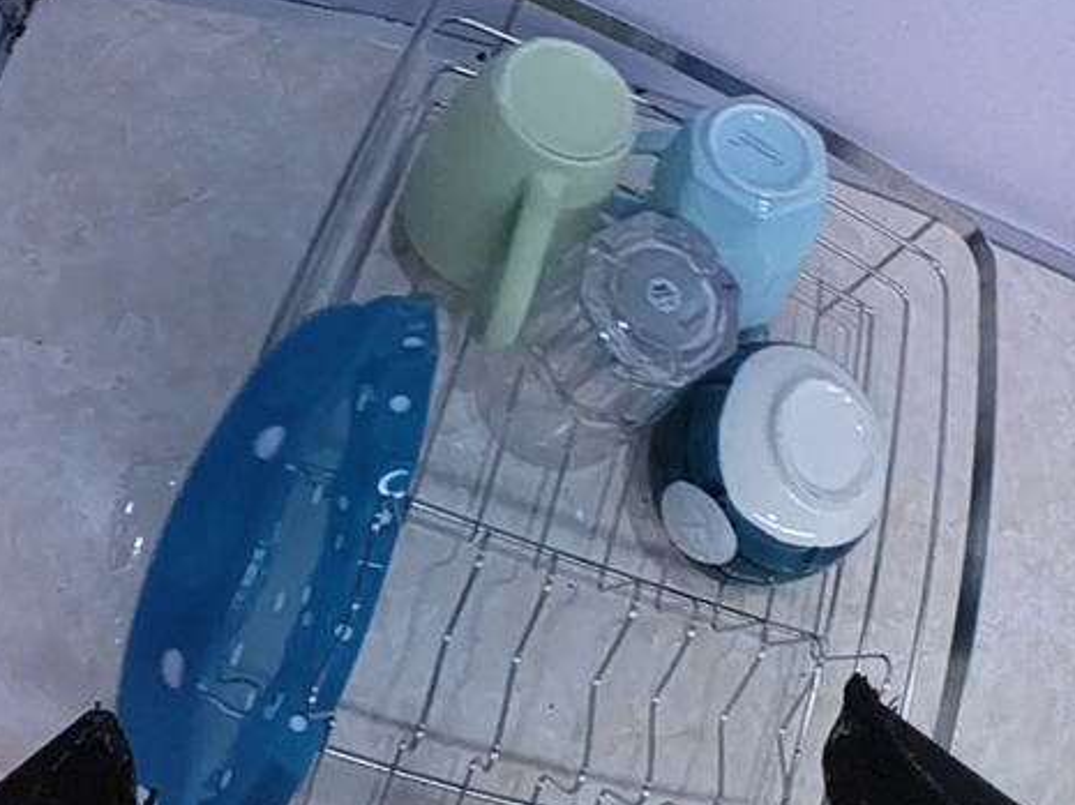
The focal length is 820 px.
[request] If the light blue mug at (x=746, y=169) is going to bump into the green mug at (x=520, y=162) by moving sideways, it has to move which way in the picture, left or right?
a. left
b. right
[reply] a. left
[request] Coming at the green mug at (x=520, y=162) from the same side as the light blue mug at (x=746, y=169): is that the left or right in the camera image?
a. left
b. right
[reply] b. right
